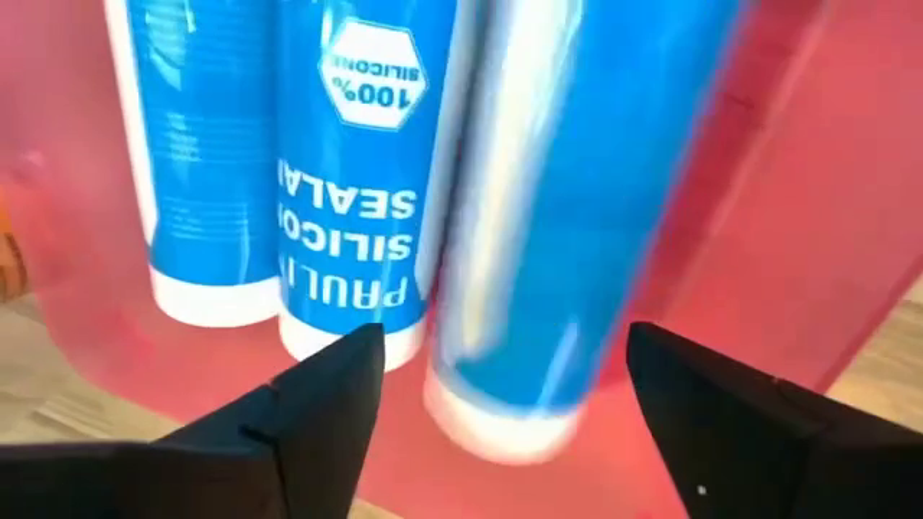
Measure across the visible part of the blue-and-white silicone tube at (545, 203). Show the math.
True size ~ 4.5 cm
Edge pixels: (463, 172), (649, 243)
Apparent size = sqrt((649 - 463)**2 + (243 - 172)**2) = 199 px
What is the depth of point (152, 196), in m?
0.125
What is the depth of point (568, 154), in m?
0.091
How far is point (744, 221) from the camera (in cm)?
12.7
